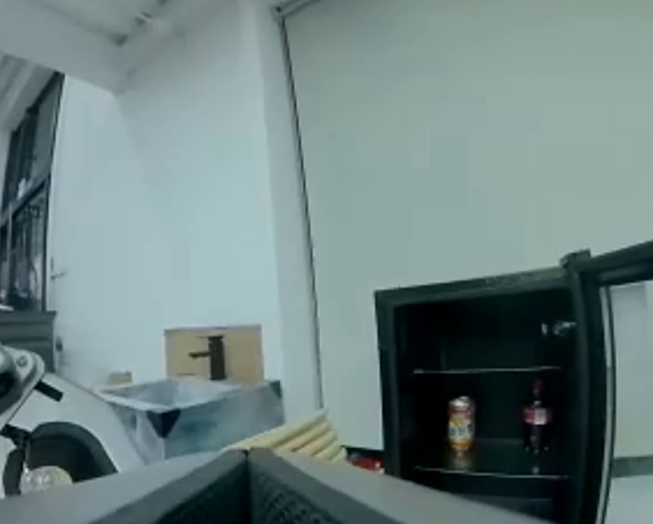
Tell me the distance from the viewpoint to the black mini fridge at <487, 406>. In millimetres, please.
828 millimetres

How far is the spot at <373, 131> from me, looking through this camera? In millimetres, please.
1435 millimetres

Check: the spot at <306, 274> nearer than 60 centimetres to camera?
no

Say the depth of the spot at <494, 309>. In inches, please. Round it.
28 inches

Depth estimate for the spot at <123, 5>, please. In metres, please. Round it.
1.73 metres

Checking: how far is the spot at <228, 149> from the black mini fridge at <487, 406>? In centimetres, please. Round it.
140 centimetres

